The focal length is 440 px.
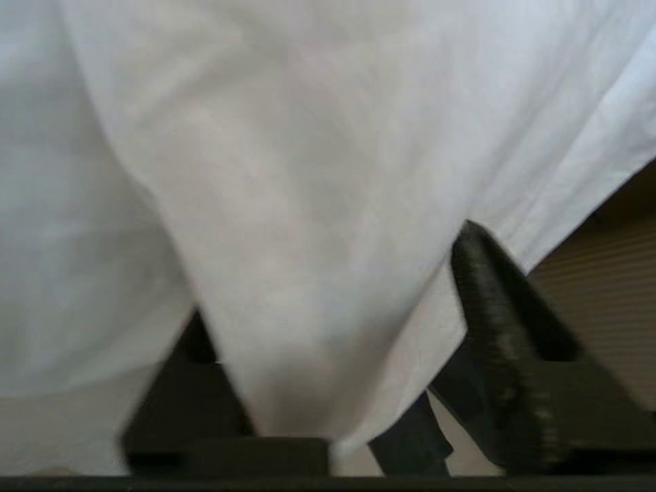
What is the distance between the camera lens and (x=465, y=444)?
72.0 cm

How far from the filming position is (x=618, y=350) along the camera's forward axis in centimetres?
59.4

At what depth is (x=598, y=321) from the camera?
1.980ft

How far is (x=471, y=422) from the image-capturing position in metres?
0.703

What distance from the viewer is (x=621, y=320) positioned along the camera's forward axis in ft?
1.890

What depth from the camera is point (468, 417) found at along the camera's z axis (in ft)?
2.305

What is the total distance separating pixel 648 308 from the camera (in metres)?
0.541
